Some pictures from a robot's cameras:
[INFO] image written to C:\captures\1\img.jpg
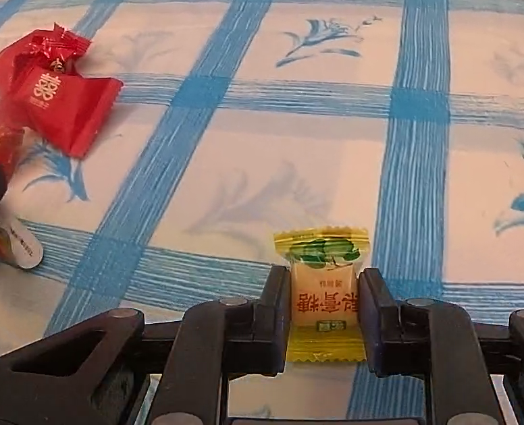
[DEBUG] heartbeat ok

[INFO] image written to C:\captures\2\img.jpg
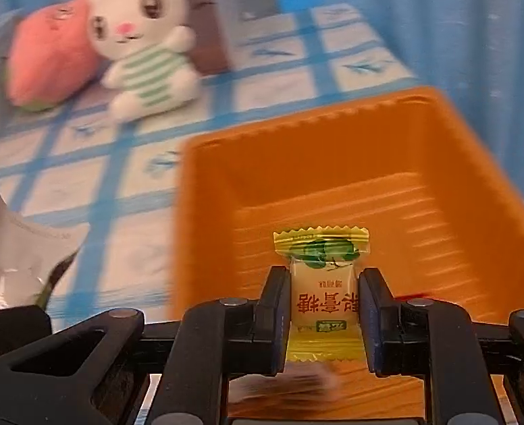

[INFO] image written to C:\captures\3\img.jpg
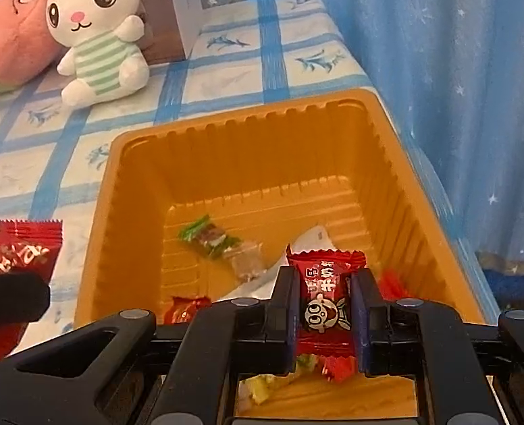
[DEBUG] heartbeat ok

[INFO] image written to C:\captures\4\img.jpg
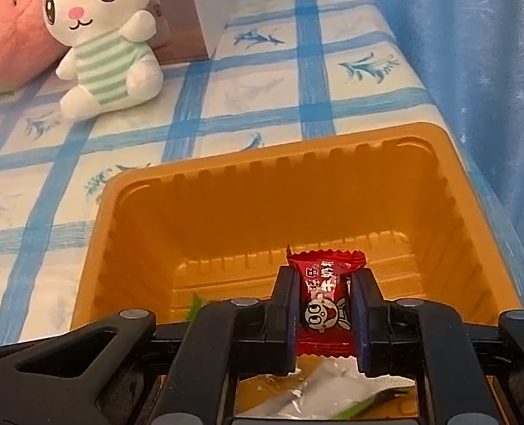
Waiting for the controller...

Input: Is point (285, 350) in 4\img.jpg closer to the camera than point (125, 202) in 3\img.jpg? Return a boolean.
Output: True
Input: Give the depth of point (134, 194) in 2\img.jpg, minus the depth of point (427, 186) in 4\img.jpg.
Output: 18.5 cm
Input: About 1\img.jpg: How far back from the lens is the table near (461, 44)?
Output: 25.6 cm
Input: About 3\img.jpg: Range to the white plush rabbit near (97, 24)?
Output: 50.7 cm
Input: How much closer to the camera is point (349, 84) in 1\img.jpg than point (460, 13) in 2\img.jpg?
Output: 46.2 cm
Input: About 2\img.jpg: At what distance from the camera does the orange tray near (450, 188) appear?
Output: 34.8 cm
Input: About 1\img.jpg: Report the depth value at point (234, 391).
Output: 15.4 cm
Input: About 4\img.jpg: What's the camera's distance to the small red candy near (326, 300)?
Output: 13.2 cm
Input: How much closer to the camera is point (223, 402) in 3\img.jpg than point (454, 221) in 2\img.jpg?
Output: 27.2 cm
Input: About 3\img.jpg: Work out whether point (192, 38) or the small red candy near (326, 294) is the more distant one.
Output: Point (192, 38)
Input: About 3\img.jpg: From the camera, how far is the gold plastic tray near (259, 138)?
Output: 39.6 cm
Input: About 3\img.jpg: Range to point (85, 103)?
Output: 54.7 cm
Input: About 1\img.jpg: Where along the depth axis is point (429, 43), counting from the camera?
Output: 26.1 cm
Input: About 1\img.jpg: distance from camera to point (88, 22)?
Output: 33.5 cm
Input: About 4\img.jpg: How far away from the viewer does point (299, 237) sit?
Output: 32.4 cm
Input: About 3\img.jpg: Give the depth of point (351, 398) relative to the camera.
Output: 27.3 cm
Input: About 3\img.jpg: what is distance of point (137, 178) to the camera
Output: 39.1 cm
